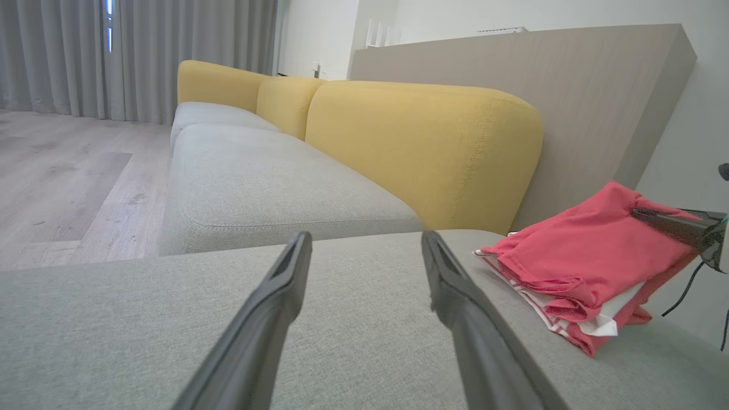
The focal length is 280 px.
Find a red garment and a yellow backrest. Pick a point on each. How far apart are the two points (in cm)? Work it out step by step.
Red garment: pixel (590, 252), depth ≈ 32.7 cm
Yellow backrest: pixel (441, 141), depth ≈ 72.9 cm
Offset in the image plane ≈ 25.1 cm
Depth offset = 72.9 − 32.7 = 40.2 cm
Straight-line distance = √(offset in the image plane² + depth offset²) = √(25.1² + 40.2²) = 47.4 cm
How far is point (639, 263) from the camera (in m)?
0.300
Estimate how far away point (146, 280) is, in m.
0.246
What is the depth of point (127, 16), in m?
2.399
